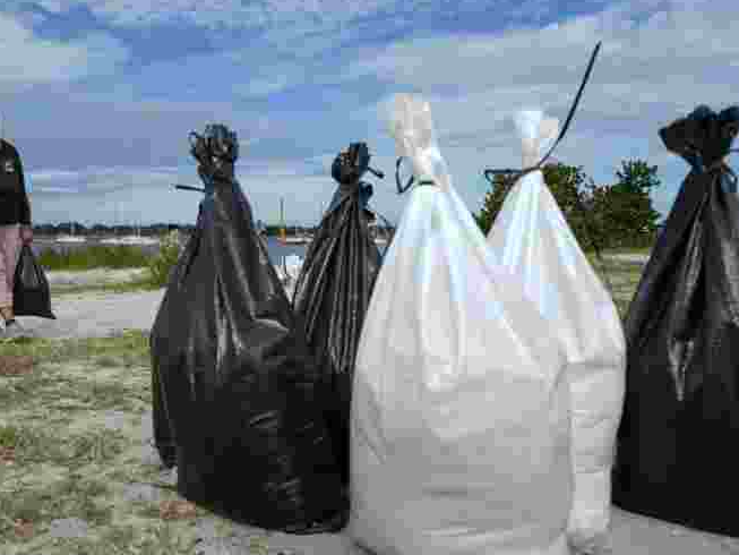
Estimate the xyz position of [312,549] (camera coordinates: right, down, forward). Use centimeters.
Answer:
(-16, 76, 203)

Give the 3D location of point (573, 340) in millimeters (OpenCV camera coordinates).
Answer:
(591, 183, 2210)

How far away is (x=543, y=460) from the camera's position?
1796mm

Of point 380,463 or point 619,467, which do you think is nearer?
point 380,463

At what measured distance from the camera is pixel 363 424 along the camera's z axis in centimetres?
193

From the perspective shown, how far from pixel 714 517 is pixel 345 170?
1.55 metres

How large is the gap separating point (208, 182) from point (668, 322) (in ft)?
4.94

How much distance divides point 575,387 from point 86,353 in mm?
3797

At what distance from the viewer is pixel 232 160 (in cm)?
240

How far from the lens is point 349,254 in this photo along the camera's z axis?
2.52 meters

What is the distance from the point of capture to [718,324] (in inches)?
87.8

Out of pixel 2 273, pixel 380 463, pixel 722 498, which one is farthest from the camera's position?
pixel 2 273

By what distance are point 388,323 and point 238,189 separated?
78 centimetres

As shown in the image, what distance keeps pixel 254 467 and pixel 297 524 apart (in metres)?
0.21

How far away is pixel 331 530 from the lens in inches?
84.3

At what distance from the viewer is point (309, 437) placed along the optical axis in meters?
2.15

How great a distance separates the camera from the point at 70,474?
2.52 metres

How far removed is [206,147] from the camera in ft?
7.77

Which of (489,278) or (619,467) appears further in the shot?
(619,467)

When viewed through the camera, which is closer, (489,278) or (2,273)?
(489,278)

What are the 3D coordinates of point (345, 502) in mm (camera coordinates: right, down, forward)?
(-77, 686, 2236)

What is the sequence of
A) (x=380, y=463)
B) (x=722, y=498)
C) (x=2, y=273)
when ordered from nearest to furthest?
(x=380, y=463), (x=722, y=498), (x=2, y=273)

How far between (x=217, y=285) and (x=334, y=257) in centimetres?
47
